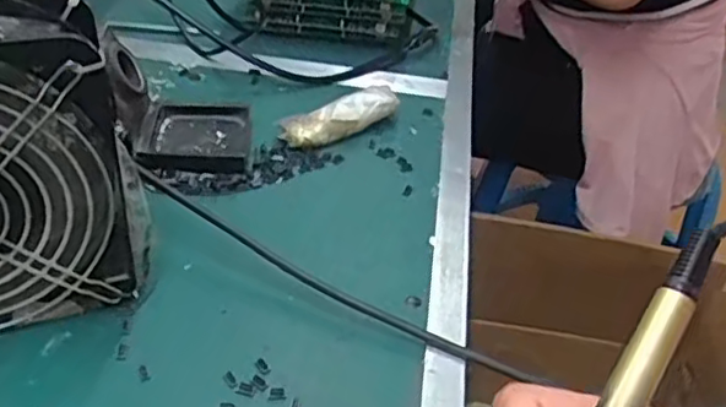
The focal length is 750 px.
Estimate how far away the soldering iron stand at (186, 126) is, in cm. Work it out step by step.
Endpoints: (106, 67), (251, 145)
True span ≈ 10.8 cm
Apparent span = √((251 − 106)² + (145 − 67)²) = 165 px
Depth = focal length × true span / apparent span = 750 × 10.8 / 165 = 49.1 cm
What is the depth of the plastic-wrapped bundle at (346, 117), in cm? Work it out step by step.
Endpoints: (283, 140), (397, 96)
True span ≈ 8.6 cm
Apparent span = √((397 − 283)² + (140 − 96)²) = 122 px
Depth = focal length × true span / apparent span = 750 × 8.6 / 122 = 52.9 cm
